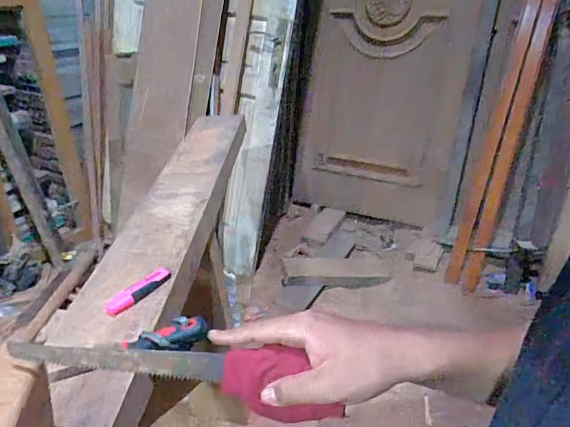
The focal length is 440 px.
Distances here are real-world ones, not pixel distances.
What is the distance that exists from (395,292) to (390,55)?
919mm

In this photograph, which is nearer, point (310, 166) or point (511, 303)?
point (511, 303)

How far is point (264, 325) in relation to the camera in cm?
36.6

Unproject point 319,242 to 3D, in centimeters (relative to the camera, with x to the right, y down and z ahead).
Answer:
(15.2, 12.8, 191.8)

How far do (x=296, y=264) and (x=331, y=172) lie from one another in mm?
622

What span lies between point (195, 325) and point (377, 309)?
1.341 m

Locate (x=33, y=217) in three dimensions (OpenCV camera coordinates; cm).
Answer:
(-118.5, 1.8, 206.9)

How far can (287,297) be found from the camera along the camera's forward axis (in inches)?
67.64

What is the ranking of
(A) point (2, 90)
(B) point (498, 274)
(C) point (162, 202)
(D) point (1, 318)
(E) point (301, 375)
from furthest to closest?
(A) point (2, 90)
(B) point (498, 274)
(D) point (1, 318)
(C) point (162, 202)
(E) point (301, 375)

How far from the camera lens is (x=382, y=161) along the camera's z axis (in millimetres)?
2327

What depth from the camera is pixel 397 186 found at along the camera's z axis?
2.066 metres

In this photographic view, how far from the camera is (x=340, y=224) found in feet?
6.636

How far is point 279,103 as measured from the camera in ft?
5.426

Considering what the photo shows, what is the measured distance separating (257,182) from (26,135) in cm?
120.4

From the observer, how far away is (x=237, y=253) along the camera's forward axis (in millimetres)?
1818

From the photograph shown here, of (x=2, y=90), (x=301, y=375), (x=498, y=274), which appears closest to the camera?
(x=301, y=375)

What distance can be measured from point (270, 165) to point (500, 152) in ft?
2.810

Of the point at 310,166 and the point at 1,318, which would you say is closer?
the point at 1,318

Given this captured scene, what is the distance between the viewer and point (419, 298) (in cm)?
170.2

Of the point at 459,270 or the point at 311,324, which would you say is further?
the point at 459,270

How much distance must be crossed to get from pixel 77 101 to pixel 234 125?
1.265 metres

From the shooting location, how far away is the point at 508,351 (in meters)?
0.363

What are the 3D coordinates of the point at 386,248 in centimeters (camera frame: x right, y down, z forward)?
(44.8, 15.2, 192.3)
